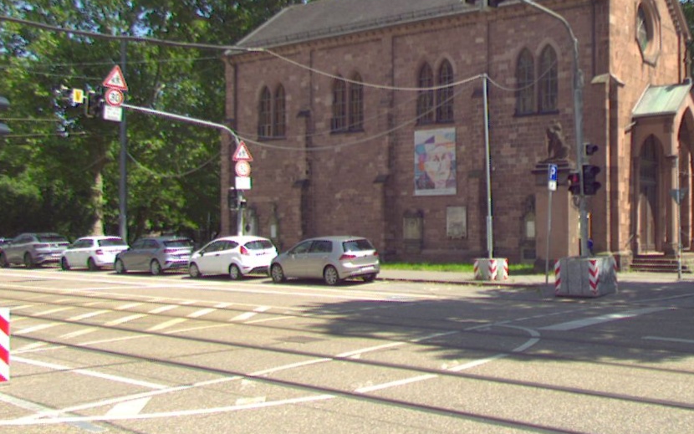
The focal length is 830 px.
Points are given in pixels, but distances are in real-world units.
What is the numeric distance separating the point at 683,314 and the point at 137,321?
10.1 meters

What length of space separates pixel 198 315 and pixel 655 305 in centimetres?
976

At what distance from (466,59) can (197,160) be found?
47727mm

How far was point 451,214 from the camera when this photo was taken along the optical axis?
32.1 metres

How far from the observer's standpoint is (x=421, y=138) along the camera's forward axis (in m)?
33.1

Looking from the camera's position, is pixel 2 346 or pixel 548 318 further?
pixel 548 318

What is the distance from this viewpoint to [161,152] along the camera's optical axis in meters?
58.3

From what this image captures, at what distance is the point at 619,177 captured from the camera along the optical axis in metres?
27.5

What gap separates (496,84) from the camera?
101 feet

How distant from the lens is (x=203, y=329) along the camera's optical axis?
14.0 metres

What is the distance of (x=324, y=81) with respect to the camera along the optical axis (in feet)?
120

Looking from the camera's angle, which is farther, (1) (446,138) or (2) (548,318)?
(1) (446,138)

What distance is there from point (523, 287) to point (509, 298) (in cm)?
158

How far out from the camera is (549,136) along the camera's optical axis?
26437 millimetres

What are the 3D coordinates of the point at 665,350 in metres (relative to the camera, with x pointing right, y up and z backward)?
(3.90, -1.61, -9.81)

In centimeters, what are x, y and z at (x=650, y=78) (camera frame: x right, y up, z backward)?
(1182, 526, -3113)

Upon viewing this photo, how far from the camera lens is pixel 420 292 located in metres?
24.0

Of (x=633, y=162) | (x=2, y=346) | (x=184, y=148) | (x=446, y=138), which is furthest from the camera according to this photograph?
(x=184, y=148)

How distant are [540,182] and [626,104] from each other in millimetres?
5594

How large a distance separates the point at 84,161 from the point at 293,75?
66.1 feet

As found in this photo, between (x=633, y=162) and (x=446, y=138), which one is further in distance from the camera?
(x=446, y=138)

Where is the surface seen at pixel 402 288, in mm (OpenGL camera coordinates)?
(1747, -2115, -25573)

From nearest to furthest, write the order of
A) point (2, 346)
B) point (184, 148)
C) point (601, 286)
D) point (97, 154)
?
point (2, 346), point (601, 286), point (97, 154), point (184, 148)
